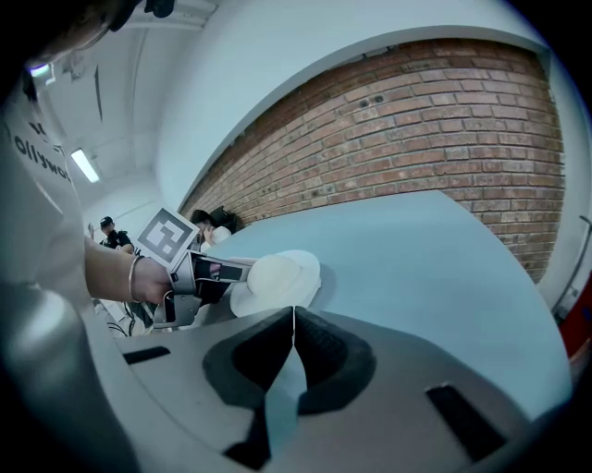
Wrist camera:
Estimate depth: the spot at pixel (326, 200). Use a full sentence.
From the viewpoint of this photo, the spot at pixel (326, 200) is 79.7 cm away.

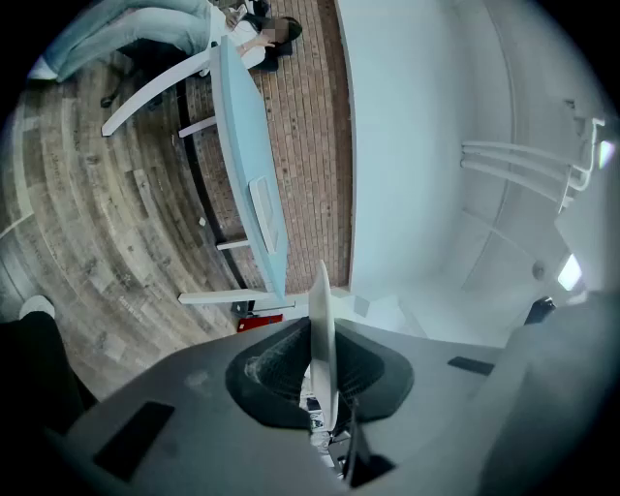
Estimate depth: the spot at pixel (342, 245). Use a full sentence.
From the viewpoint of this photo, the spot at pixel (342, 245) is 166.1 cm away.

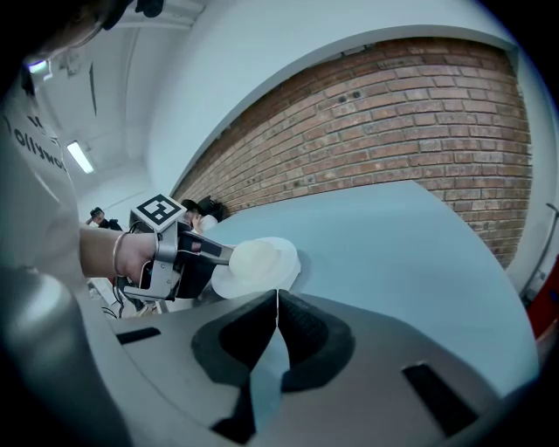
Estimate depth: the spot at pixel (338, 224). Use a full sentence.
From the viewpoint of this photo, the spot at pixel (338, 224) is 33.5 cm away.

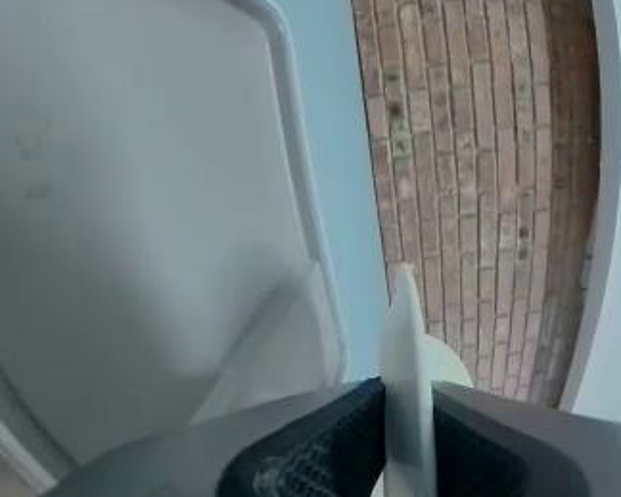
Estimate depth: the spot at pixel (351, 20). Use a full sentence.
From the viewpoint of this photo, the spot at pixel (351, 20) is 64.0 cm away.

